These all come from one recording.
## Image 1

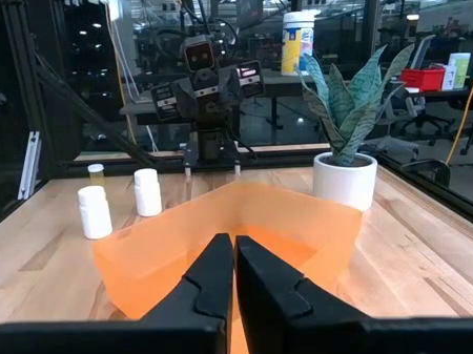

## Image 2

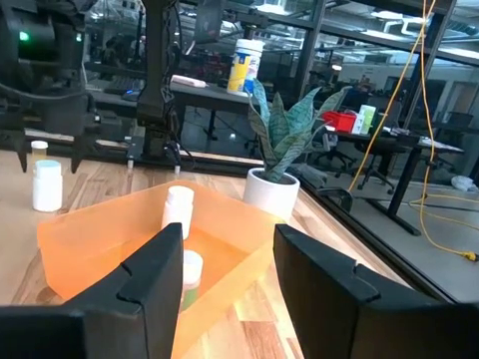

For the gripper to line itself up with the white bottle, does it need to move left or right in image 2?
Left.
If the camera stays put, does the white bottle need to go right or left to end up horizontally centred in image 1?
Right.
